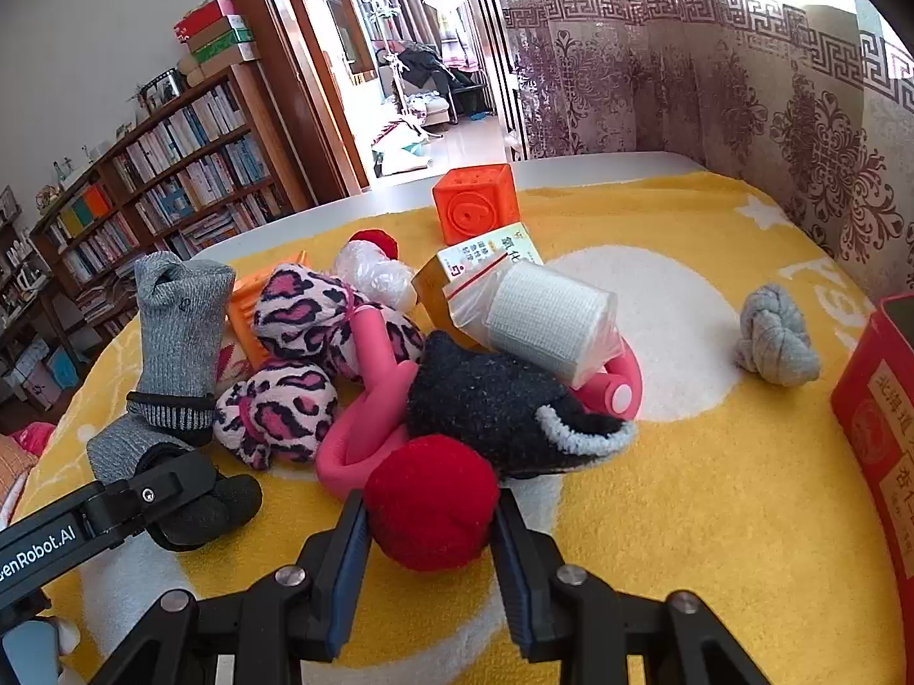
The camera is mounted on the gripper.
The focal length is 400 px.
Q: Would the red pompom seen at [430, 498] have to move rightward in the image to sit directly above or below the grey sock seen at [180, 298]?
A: No
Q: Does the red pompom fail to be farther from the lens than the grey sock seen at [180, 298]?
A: Yes
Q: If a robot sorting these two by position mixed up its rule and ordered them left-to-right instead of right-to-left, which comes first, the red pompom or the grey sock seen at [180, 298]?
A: The grey sock
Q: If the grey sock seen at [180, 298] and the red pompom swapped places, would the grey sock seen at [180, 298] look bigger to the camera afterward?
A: Yes
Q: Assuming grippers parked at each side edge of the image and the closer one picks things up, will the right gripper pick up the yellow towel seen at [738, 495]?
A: Yes
